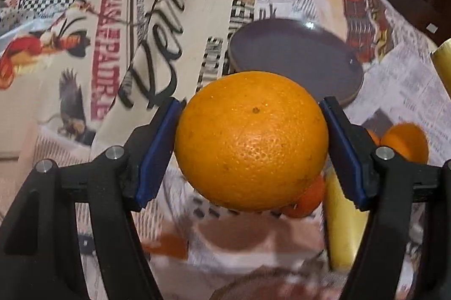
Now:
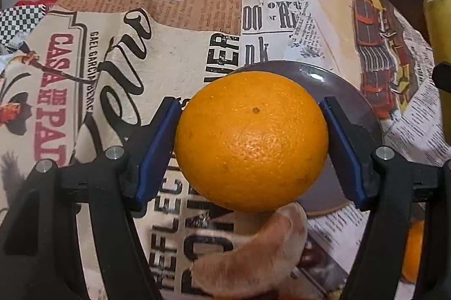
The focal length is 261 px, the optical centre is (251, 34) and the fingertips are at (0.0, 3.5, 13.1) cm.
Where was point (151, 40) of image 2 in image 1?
[187, 0]
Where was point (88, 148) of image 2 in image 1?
[143, 63]
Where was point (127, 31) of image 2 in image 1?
out of view
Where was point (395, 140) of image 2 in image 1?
[373, 77]
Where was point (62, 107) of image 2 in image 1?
[117, 40]
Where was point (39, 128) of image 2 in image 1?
[97, 53]
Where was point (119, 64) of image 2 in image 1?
[165, 11]
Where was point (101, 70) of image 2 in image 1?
[151, 14]
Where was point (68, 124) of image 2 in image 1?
[121, 52]
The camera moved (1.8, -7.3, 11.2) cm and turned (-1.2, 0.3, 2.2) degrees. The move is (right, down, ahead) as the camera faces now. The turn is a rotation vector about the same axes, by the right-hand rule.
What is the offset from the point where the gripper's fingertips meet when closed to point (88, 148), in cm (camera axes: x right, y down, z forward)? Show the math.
Match in image 1: (143, 63)
Lens distortion: too large to triangulate
Depth by eye ≈ 19.5 cm
Right of the camera ≈ -15.4 cm
Down from the camera ≈ 10.8 cm
From the fingertips = (right, down, depth) - fingertips = (-15.4, 10.8, 19.5) - (0.0, 3.5, 13.1) = (-15.4, 7.3, 6.4) cm
Between the fingers? no
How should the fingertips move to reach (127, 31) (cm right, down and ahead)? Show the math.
Match in image 1: out of view, so can't triangulate
Depth by eye ≈ 31.2 cm
Right of the camera ≈ -16.1 cm
Down from the camera ≈ -0.4 cm
From the fingertips = (right, down, depth) - fingertips = (-16.1, -0.4, 31.2) - (0.0, 3.5, 13.1) = (-16.1, -3.9, 18.1) cm
Between the fingers? no
